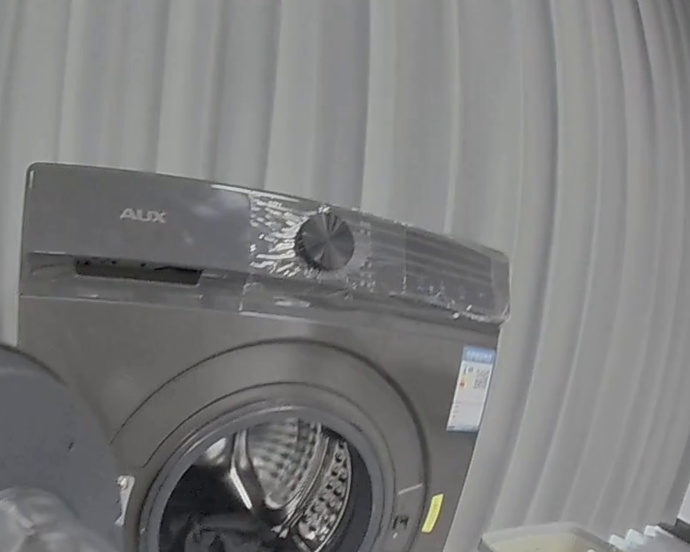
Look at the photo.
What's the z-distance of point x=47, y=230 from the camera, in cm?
About 35.1 cm.
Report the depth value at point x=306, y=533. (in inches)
Estimated at 24.8 in.
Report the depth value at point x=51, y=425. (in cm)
Roughly 22.7 cm.
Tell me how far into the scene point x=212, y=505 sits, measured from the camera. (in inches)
Depth: 24.4 in.
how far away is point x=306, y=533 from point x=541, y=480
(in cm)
roughly 105.6 cm
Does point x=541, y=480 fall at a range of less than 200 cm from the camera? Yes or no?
Yes
